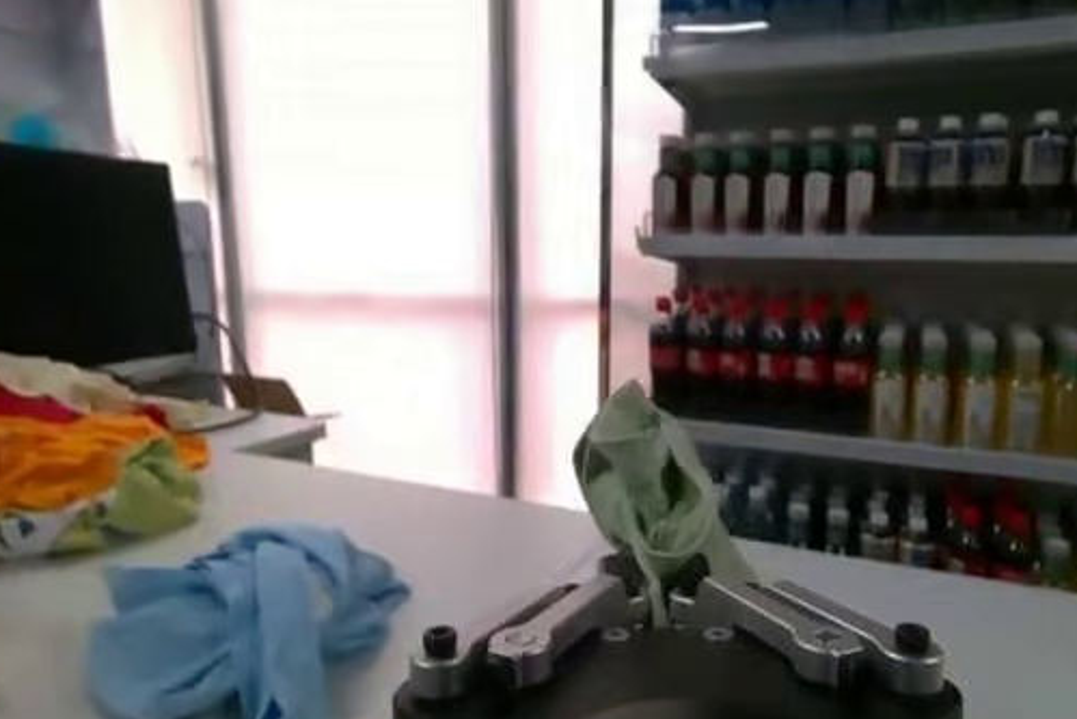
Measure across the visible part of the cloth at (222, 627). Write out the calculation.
Physical size ~ 16.0 cm
Edge pixels: (110, 596), (339, 659)
Size in pixels = sqrt((339 - 110)**2 + (659 - 596)**2) = 238 px
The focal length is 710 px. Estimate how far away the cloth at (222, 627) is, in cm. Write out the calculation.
Distance from the camera = focal length * physical size / size in pixels = 710 * 16.0 / 238 = 47.7 cm
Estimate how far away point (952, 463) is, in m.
1.21
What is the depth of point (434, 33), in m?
2.17
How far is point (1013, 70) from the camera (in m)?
1.25
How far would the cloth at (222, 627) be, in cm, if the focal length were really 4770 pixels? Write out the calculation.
Distance from the camera = focal length * physical size / size in pixels = 4770 * 16.0 / 238 = 320.7 cm
